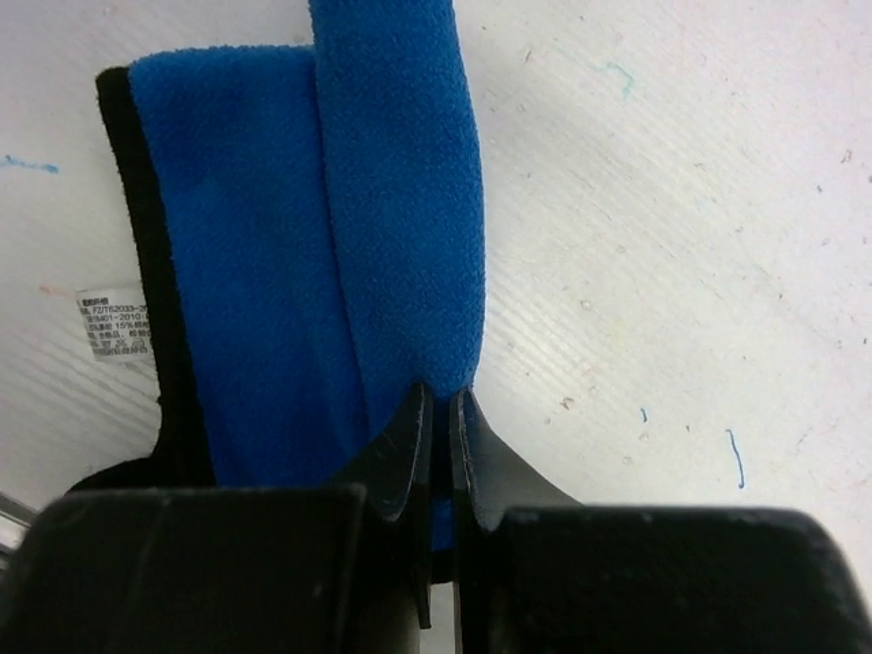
Input: The blue towel at pixel (258, 244) and the white label at pixel (116, 322): distance? A rough figure will do.
Output: 5 cm
Input: Measured side to side, is the white label larger than 3.7 cm? Return a boolean.
Output: false
Input: Depth to the blue towel, please. A rough figure will do.
Output: 16 cm
